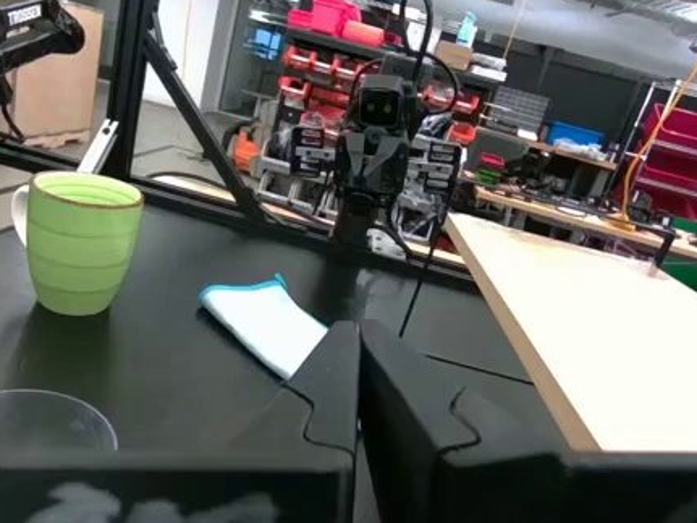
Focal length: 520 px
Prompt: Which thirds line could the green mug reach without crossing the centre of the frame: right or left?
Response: Left.

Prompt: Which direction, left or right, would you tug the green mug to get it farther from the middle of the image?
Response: Left.

